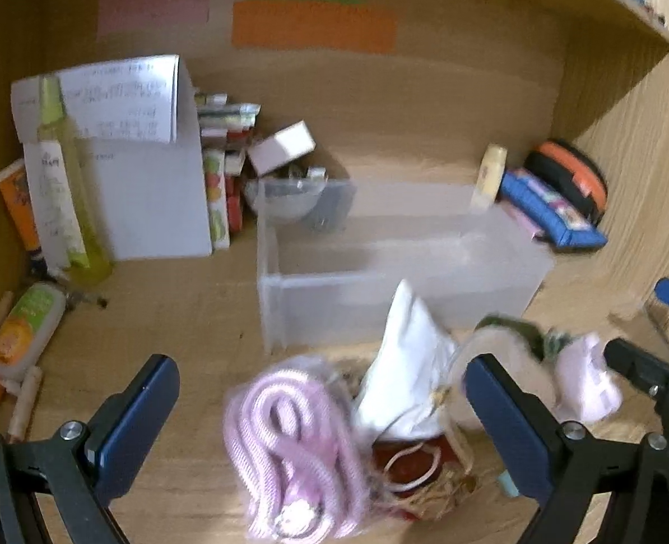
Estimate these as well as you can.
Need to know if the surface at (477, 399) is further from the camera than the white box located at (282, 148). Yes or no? no
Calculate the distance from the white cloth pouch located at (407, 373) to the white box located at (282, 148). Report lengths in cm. about 27.5 centimetres
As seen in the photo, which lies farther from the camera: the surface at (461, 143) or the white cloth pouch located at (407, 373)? the surface at (461, 143)
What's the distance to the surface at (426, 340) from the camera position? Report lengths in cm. about 21.8 centimetres
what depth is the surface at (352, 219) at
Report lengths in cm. about 38.2 centimetres
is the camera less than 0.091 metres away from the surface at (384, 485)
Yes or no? no
